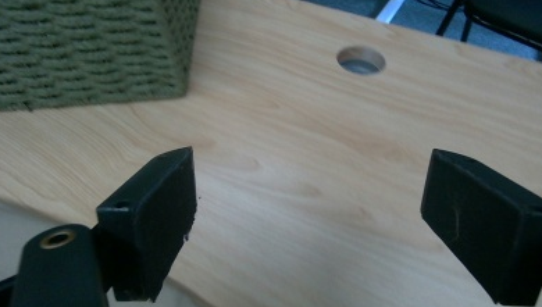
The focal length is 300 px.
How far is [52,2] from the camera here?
20.7 centimetres

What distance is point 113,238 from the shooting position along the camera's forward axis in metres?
0.066

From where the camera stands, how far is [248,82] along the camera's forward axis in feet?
0.929

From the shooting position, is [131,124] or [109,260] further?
[131,124]

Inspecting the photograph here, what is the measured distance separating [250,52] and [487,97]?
0.225m

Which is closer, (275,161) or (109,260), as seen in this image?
(109,260)

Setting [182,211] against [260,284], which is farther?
[260,284]

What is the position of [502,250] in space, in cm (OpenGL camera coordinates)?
(5.3, -2.2, -6.8)

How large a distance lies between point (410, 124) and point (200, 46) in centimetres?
22.2

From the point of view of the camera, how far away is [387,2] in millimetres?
1600

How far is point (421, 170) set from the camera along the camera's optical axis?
0.717 feet

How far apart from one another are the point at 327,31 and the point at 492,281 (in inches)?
12.53

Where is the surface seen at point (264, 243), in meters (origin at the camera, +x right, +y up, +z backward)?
(-0.004, -0.056, -0.188)

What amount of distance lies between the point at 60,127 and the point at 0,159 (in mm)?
45

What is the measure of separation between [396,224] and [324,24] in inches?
9.89

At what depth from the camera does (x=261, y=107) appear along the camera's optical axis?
0.262 m

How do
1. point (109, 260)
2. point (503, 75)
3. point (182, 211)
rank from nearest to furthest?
point (109, 260) < point (182, 211) < point (503, 75)

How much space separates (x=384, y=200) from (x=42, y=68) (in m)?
0.279

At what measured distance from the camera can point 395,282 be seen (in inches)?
6.75

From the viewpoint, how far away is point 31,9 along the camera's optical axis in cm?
20.9

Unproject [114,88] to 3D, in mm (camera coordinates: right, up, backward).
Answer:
(-132, 55, -258)

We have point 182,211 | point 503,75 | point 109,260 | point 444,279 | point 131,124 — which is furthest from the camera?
point 503,75

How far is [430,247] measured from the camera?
183 mm
